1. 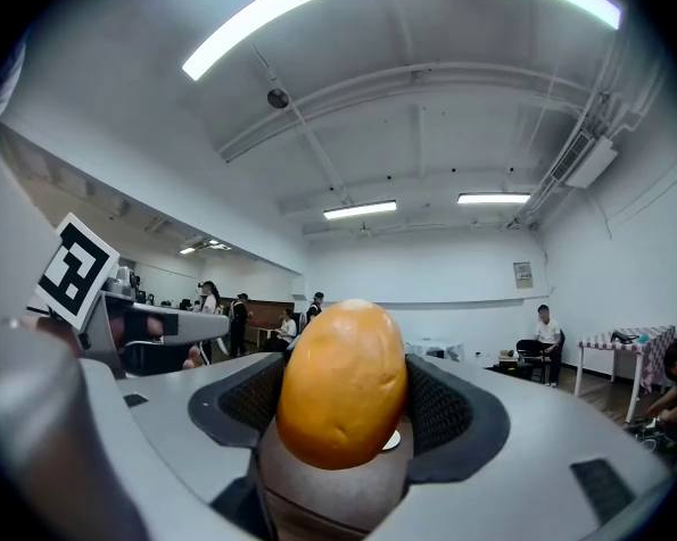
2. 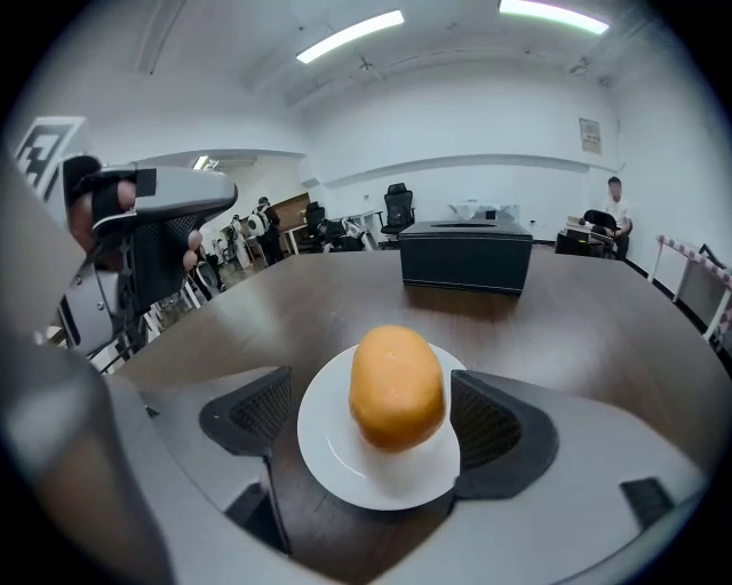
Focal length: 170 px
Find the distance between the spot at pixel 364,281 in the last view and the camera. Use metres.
0.40
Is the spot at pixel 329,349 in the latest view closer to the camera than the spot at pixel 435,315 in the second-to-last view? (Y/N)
Y
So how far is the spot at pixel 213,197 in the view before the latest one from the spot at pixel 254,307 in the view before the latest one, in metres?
3.94
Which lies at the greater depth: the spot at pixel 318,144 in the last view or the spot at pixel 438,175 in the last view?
spot at pixel 318,144 in the last view
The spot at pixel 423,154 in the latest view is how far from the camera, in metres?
2.50
